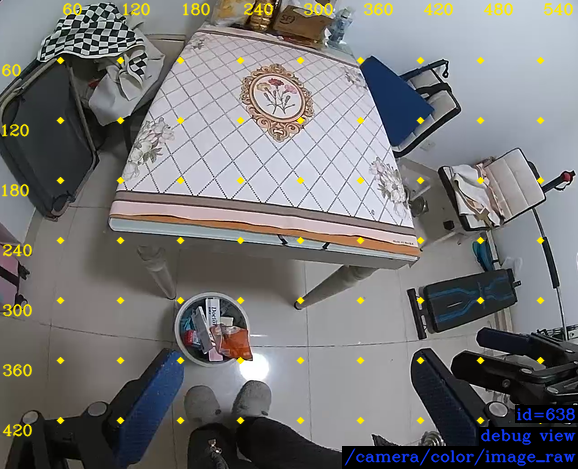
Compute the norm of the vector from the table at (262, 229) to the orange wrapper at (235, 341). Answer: 15.6 inches.
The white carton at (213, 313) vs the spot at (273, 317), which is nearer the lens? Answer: The white carton at (213, 313).
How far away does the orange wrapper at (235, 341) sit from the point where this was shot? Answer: 28.0 inches.
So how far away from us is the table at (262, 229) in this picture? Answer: 18.4 inches.
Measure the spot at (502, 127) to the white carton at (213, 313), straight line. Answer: 74.8 inches.
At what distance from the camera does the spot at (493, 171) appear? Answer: 50.9 inches.
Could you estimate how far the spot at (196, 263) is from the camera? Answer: 41.2 inches.
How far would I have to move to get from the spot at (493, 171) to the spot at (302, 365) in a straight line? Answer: 58.9 inches.
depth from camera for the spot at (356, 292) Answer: 48.2 inches.
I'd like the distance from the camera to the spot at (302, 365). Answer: 39.2 inches.
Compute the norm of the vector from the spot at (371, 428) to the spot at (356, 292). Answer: 24.9 inches.
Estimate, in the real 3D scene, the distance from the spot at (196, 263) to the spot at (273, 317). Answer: 14.6 inches.
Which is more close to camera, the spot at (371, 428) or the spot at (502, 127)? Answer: The spot at (371, 428).
